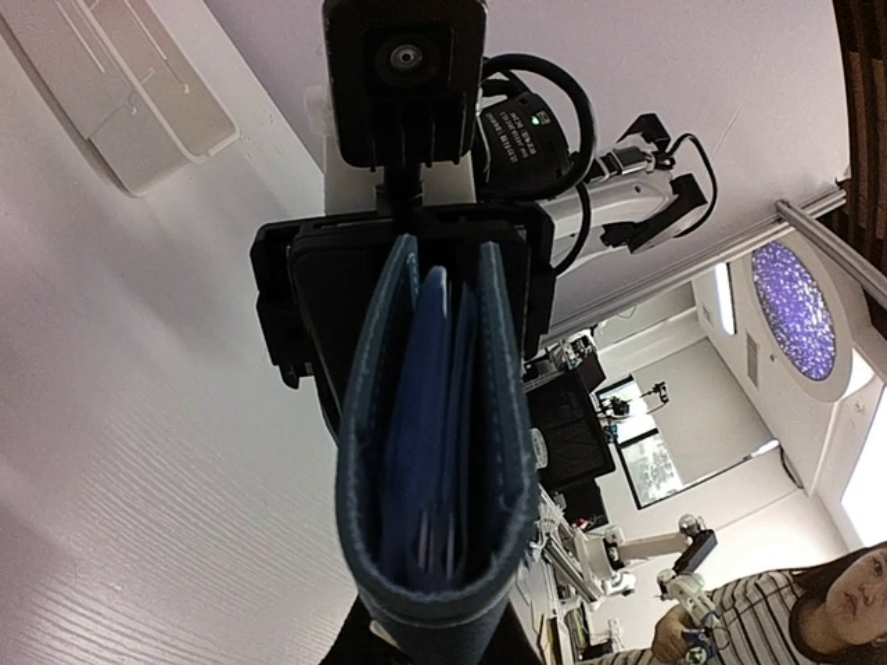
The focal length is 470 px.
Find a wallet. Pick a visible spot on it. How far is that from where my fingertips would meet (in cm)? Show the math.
Where the fingertips would meet: pixel (429, 568), depth ≈ 9.3 cm
Wallet: pixel (435, 471), depth ≈ 5.6 cm
Ahead = object depth - fingertip depth = 5.6 - 9.3 = -3.7 cm
Right of the fingertips ≈ 0.1 cm
Down from the fingertips ≈ -3.5 cm
Straight-line distance = sqrt(ahead^2 + right^2 + down^2) = sqrt((-3.7)^2 + 0.1^2 + (-3.5)^2) = 5.1 cm
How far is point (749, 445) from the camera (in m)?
4.41
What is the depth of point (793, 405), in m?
3.60
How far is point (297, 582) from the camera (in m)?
0.28
